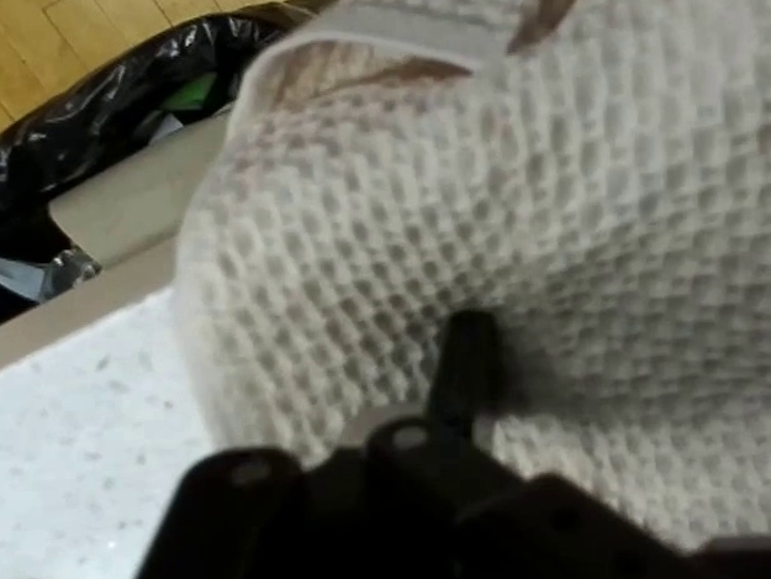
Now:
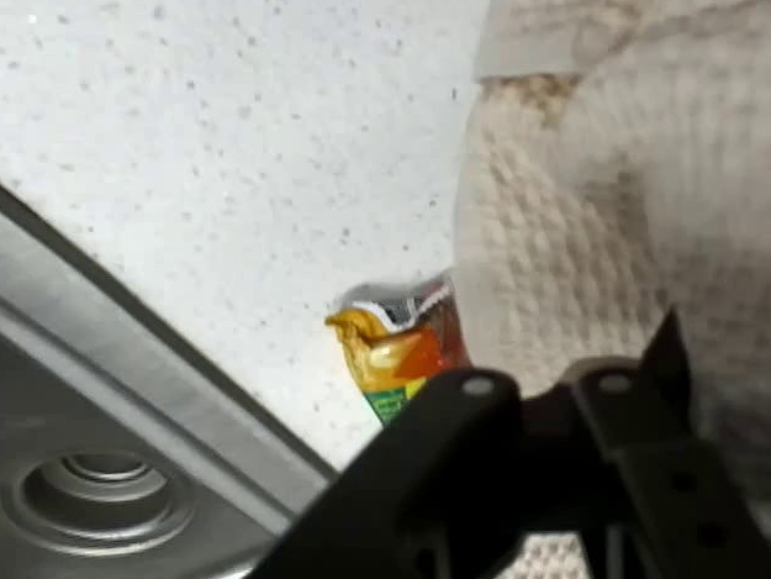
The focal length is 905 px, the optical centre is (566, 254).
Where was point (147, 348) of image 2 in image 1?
out of view
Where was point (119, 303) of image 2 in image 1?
out of view
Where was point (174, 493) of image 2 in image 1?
out of view
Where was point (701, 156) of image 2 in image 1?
moved
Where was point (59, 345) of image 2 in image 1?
out of view
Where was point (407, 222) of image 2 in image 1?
out of view
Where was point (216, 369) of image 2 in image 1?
out of view
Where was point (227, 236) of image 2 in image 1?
out of view
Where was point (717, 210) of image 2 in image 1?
moved
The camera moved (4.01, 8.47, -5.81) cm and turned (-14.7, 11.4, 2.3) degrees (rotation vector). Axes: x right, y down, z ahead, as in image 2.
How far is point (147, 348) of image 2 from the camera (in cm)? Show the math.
In image 1: out of view, so can't triangulate
Estimated depth ≈ 31.4 cm
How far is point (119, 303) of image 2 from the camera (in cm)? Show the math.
In image 1: out of view, so can't triangulate
Estimated depth ≈ 29.9 cm
